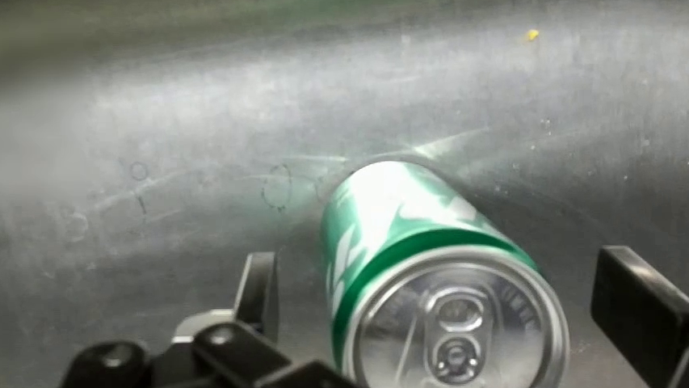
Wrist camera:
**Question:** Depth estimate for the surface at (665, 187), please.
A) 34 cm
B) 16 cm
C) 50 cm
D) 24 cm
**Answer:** D)

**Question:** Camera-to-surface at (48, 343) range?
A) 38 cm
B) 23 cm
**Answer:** B)

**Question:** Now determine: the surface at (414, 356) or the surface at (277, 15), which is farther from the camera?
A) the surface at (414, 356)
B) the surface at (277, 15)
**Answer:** B)

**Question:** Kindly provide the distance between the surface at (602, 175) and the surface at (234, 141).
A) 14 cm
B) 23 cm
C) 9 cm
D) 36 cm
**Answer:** A)

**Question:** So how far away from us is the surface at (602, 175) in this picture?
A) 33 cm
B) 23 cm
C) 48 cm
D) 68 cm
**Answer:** B)

